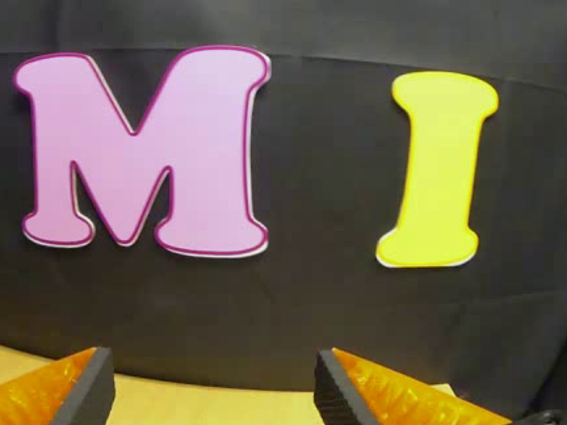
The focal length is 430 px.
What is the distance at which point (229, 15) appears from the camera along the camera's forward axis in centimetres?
49.8

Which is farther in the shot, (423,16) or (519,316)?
(519,316)

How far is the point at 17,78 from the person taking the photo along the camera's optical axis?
483mm

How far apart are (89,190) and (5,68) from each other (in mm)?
250

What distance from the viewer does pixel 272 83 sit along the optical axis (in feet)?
1.716

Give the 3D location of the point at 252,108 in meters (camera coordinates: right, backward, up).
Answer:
(-0.038, -0.527, 0.153)

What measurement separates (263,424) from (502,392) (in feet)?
1.591

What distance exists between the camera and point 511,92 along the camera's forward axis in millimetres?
563

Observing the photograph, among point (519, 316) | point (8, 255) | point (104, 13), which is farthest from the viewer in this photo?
point (519, 316)

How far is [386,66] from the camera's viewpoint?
0.535 m

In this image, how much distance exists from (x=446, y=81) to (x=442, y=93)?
2.1cm

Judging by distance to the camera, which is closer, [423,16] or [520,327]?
[423,16]

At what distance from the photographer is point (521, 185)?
59.6cm

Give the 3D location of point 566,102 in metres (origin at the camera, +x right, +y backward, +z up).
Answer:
(0.495, -0.578, 0.188)

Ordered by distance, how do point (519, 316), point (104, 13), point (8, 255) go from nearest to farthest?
point (104, 13) < point (8, 255) < point (519, 316)

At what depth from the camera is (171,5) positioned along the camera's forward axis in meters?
0.487

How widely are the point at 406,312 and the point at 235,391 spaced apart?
32.9 centimetres

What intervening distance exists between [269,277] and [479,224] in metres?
0.331

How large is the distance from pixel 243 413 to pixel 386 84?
61.1 centimetres

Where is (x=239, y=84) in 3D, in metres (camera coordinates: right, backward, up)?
(-0.053, -0.515, 0.186)

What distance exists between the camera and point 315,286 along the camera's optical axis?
0.596 meters

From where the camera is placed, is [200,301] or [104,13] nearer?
[104,13]

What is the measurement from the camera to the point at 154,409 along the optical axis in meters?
0.606
